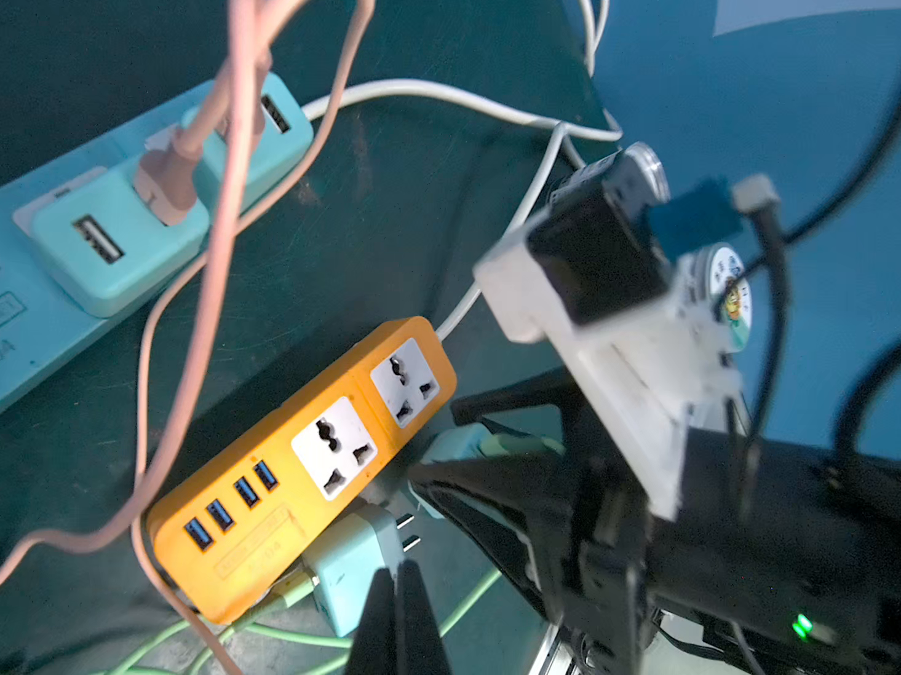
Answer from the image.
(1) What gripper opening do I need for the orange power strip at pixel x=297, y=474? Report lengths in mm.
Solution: 54 mm
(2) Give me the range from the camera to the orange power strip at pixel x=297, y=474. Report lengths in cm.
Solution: 17.9 cm
